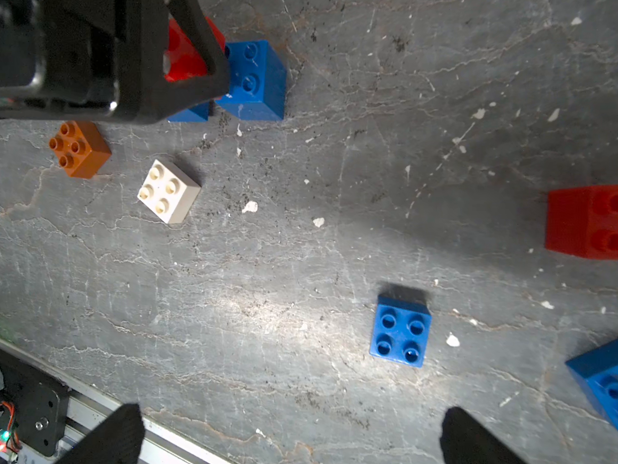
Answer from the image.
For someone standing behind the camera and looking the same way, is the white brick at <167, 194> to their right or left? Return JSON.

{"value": "left"}

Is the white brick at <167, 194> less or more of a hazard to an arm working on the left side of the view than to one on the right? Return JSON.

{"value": "more"}

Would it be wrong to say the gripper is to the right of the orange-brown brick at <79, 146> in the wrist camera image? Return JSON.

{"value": "no"}

